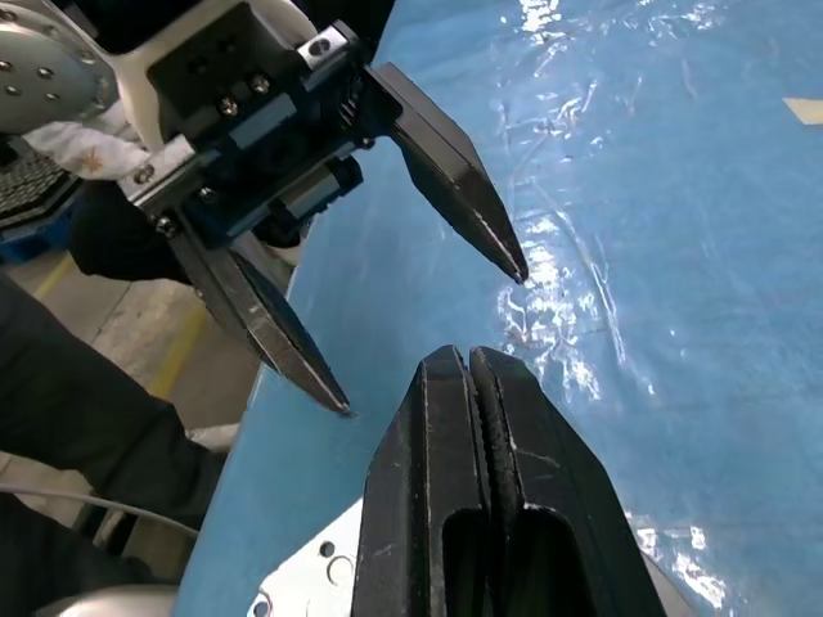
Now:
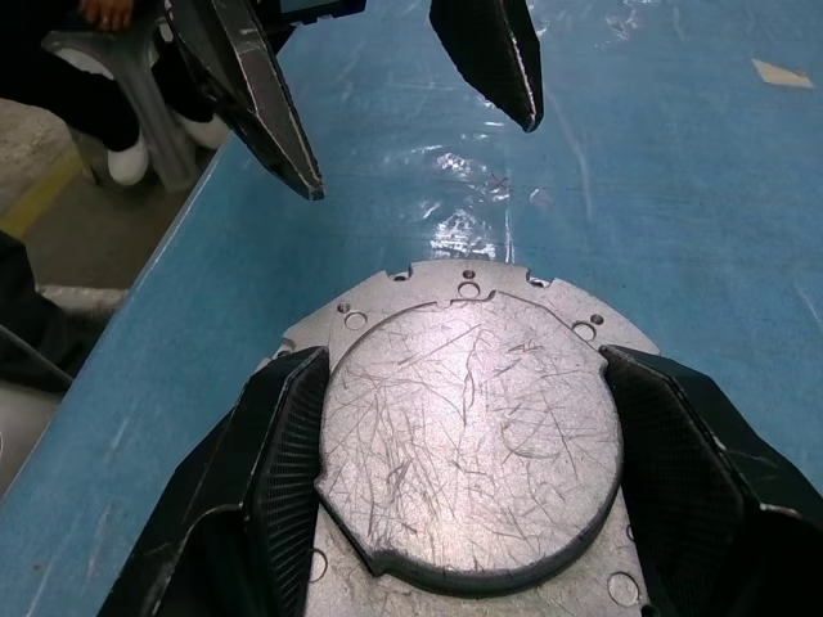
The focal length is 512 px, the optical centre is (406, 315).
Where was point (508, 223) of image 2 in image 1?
hidden
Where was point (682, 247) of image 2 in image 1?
[731, 385]
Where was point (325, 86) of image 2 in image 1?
[350, 265]
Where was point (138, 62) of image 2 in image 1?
hidden
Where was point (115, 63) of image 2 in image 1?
hidden
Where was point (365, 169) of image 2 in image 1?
[392, 350]
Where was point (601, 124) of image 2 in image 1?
[620, 235]
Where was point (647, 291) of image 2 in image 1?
[695, 456]
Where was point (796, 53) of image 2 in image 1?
out of view
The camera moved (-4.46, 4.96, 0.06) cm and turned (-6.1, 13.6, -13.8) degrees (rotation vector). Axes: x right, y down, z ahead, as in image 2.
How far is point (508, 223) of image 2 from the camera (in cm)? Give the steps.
In image 1: hidden, so can't triangulate
Estimated depth ≈ 20.5 cm
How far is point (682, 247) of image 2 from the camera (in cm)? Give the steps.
In image 1: (731, 385)
Lens distortion: small
With the camera's turn undone = (731, 385) rotated by (6.1, -13.6, 13.8) degrees = (562, 379)
Shift in y = 379 − 247 = 132 px
Pixels from centre = 379 − 315 = 64 px
Depth = (focal length × move down − pixels from centre × move ahead) / shift = (512 × 4.96 − 64 × 0.06) / 132 = (2539.52 − 3.84) / 132 = 2535.68 / 132 = 19.2 cm
